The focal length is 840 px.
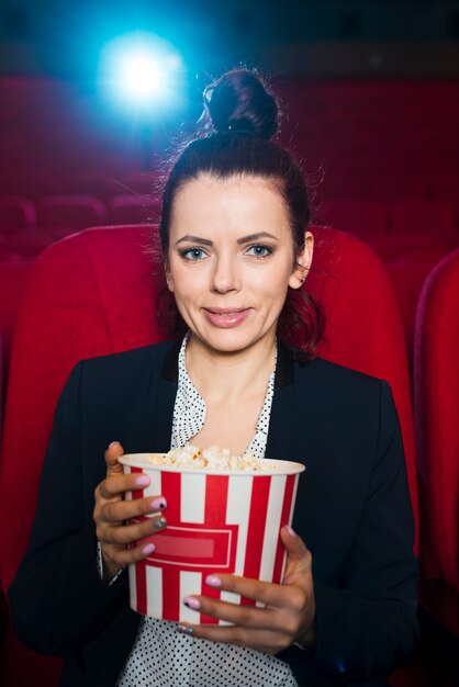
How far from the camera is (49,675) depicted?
915 mm

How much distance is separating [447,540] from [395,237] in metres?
2.63

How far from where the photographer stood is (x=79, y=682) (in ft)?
2.70

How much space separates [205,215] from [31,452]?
334mm

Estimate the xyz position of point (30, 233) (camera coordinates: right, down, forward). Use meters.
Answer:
(-0.78, -0.43, 3.31)

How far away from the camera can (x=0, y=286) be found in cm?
108

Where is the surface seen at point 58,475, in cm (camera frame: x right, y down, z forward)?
(-17, 13, 85)

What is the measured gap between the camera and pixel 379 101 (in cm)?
755

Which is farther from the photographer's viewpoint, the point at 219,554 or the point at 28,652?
the point at 28,652

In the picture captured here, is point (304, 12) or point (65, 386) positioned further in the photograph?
point (304, 12)

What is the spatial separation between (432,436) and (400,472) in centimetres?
11

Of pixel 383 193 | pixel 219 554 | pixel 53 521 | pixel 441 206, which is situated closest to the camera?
pixel 219 554

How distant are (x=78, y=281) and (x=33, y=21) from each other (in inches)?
315

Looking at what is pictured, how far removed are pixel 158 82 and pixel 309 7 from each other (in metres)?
2.61

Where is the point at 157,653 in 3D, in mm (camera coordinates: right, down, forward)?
(-68, 295, 799)

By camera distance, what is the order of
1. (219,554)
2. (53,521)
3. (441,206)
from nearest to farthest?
(219,554)
(53,521)
(441,206)

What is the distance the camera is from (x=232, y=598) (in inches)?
24.1

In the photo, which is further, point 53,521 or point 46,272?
point 46,272

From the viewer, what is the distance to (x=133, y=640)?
813mm

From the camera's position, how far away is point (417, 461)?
101cm

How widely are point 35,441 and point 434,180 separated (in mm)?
6173

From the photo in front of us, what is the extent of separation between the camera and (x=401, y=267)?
1.26 m

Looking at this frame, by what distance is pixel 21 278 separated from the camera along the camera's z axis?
1.12 metres
